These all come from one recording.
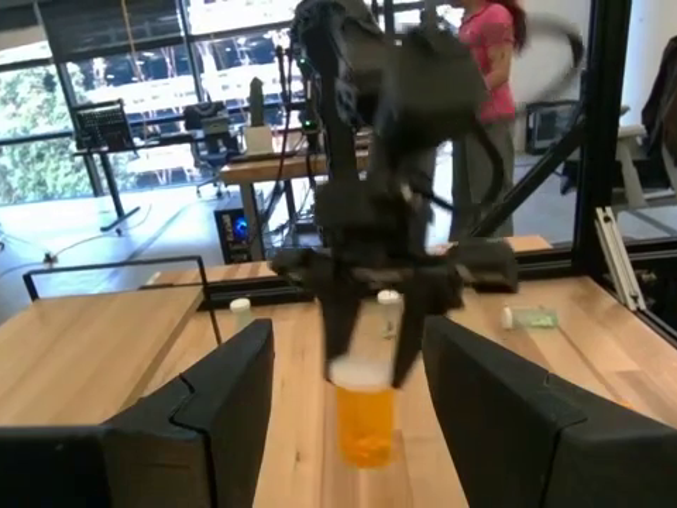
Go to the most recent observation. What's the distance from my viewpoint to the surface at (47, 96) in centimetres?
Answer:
The camera is separated from the surface at (47, 96) by 386.0 centimetres.
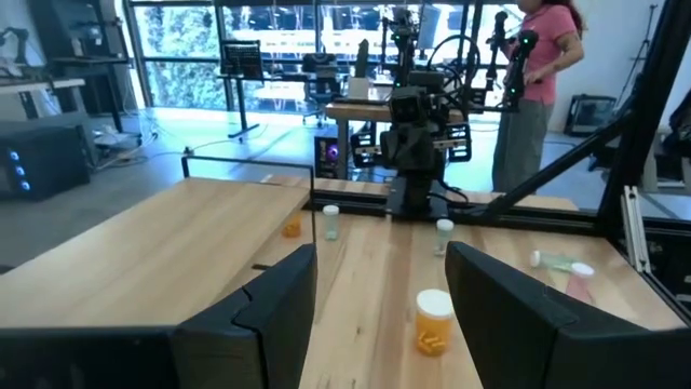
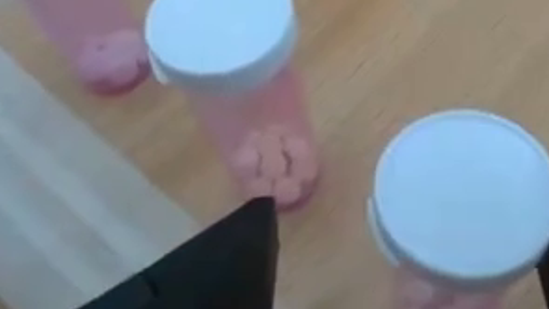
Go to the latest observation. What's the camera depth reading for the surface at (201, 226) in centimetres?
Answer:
From where the picture was taken, the surface at (201, 226) is about 15.7 centimetres away.
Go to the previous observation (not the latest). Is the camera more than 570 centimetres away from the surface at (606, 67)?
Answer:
No
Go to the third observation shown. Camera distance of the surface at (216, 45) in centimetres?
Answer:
From the lens, the surface at (216, 45) is about 10.4 centimetres away.
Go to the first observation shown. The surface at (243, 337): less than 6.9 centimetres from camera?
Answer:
No
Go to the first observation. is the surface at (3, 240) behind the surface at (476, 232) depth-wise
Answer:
Yes
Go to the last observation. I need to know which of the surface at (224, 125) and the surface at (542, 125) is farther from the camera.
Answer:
Between the surface at (224, 125) and the surface at (542, 125), the more distant from the lens is the surface at (542, 125).
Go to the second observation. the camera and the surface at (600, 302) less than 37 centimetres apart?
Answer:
No
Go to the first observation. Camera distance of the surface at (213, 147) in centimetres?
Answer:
The surface at (213, 147) appears at a camera distance of 377.1 centimetres.
